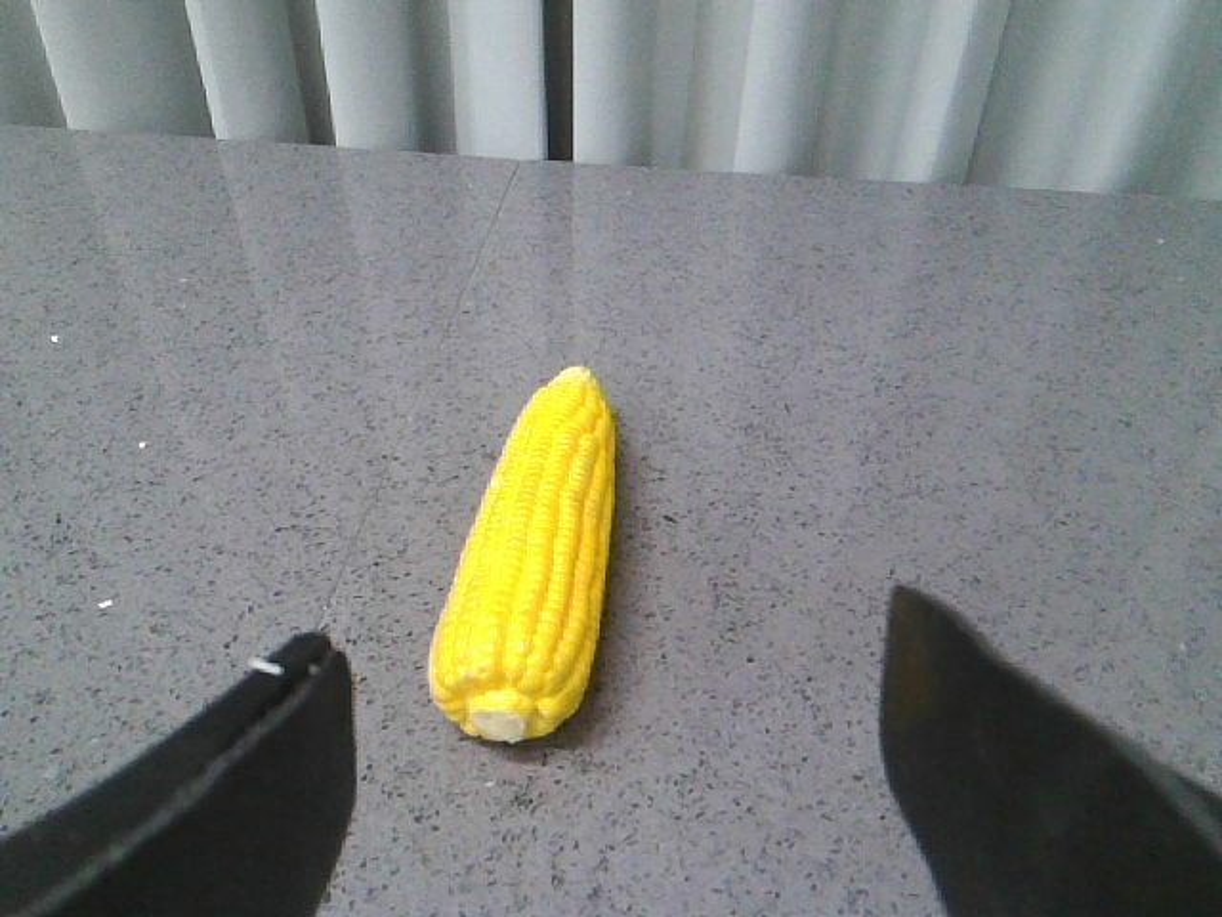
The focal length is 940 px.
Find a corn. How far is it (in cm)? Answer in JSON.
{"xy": [516, 639], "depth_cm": 27.9}
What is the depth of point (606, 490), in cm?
34.8
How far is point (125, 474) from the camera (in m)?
0.395
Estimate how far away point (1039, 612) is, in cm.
35.0
